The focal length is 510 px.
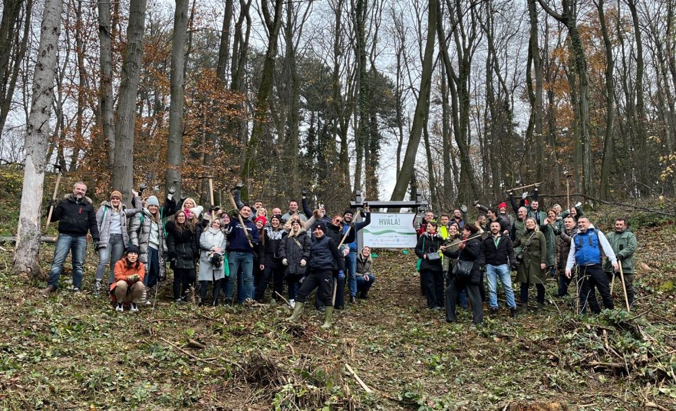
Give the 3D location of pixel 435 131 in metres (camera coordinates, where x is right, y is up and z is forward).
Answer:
(6.72, 5.13, 35.44)

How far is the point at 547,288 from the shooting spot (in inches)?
426

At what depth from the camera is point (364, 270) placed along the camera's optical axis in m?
11.0

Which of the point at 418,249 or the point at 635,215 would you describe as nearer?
the point at 418,249

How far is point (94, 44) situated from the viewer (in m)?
17.2

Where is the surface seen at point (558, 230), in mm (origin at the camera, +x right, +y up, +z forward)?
(4565, -512, 10609)

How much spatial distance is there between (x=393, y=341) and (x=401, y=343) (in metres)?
0.12

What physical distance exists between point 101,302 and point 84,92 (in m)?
11.5

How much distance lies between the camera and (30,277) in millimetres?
8773

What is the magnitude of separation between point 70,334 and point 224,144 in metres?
14.1

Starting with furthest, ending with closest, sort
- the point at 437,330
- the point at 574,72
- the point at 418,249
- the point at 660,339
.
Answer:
the point at 574,72
the point at 418,249
the point at 437,330
the point at 660,339

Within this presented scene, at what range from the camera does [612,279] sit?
360 inches

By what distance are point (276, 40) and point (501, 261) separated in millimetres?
12239

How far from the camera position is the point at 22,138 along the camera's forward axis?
25156 mm

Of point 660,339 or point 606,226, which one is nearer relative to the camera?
point 660,339

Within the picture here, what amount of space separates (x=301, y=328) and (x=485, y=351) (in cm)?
281

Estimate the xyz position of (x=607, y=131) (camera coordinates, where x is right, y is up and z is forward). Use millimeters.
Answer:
(11342, 3117, 21531)

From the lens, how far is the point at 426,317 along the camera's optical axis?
9.77 meters

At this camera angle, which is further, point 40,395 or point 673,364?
point 673,364

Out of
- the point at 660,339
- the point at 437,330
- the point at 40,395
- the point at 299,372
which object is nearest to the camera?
the point at 40,395

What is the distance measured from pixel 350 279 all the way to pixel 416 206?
3.22m

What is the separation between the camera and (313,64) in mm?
31469

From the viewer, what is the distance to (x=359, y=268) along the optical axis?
11.0m
